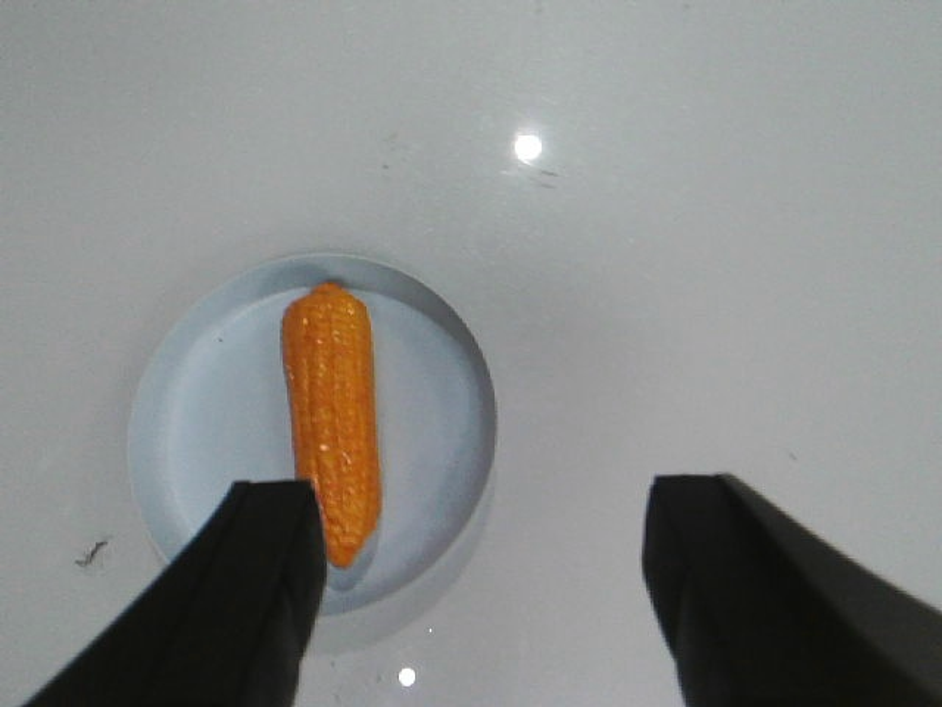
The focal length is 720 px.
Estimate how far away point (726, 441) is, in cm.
37.4
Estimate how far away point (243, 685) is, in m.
0.073
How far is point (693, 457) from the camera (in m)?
0.372
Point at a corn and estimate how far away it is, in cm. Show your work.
Pixel: (331, 416)
Opposite edges: (324, 283), (341, 567)
Span in the image = √((341 − 324)² + (567 − 283)²) = 285 px
Actual span ≈ 13.9 cm
Depth = focal length × actual span ÷ span in the image = 720 × 13.9 ÷ 285 = 35.1 cm
